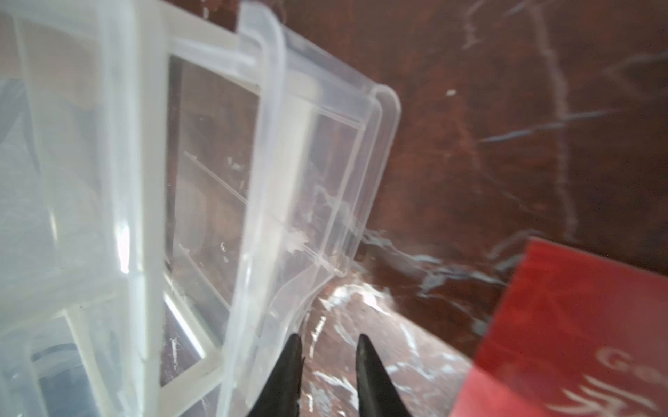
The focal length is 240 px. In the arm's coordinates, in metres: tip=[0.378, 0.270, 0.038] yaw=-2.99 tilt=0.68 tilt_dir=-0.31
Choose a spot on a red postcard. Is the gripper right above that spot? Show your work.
Red postcard: pixel (578, 343)
Where the gripper would land: (361, 309)
Gap right in the image ≈ 0.074 m
Gap up in the image ≈ 0.017 m, after correcting for the viewing angle (in raw pixels, the point is below the landing spot)
Image right, in the arm's axes = (cos(yaw), sin(yaw)) = (cos(-2.99), sin(-2.99)) = (-0.989, -0.151)
Image up, in the arm's axes = (-sin(yaw), cos(yaw)) = (0.151, -0.989)
Move = gap right × image right + gap up × image up = 0.074 × (-0.989, -0.151) + 0.017 × (0.151, -0.989) = (-0.071, -0.028) m
Goal = tip + move = (0.378, 0.270) + (-0.071, -0.028) = (0.307, 0.242) m
Length of the move = √((-0.071)² + (-0.028)²) = 0.076 m
Lined up (within 0.02 m)? 0.076 ≥ 0.02, so no
